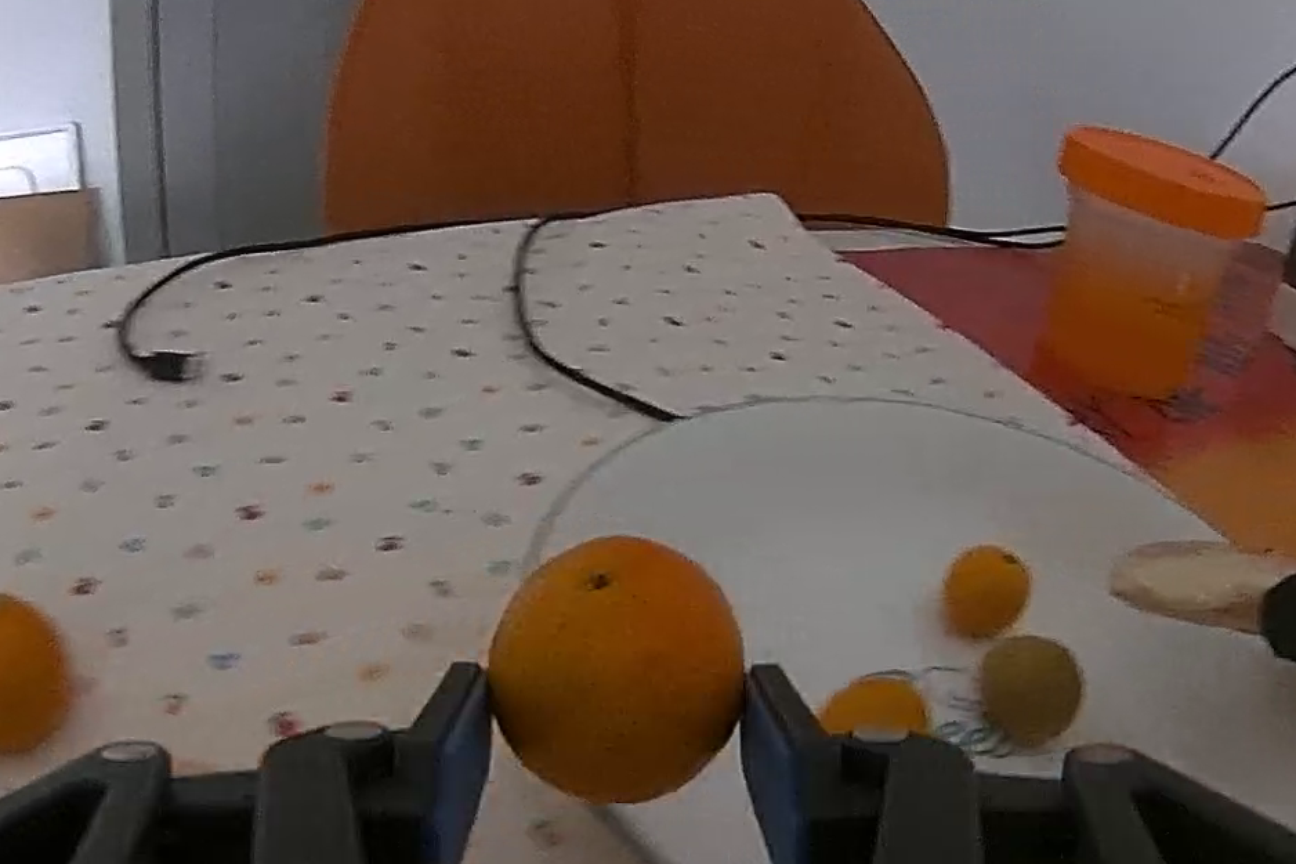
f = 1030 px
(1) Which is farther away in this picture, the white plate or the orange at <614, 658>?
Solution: the white plate
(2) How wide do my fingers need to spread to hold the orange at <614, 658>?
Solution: 35mm
